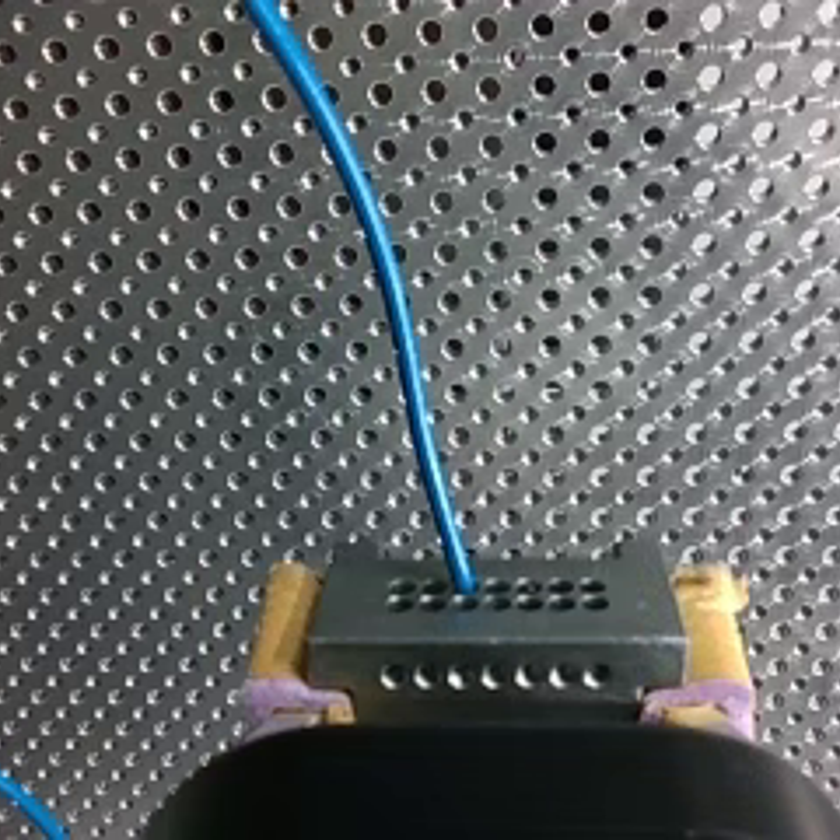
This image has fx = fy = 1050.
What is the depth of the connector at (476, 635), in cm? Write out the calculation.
Real span ≈ 3.9 cm
Endpoints: (309, 635), (680, 635)
Span in pixels = 680 - 309 = 371 px
Distance = focal length × real span / span in pixels = 1050 × 3.9 / 371 = 11.0 cm
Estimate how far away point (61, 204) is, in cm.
41.7
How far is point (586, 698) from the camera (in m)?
0.11
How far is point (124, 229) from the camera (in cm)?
42.0
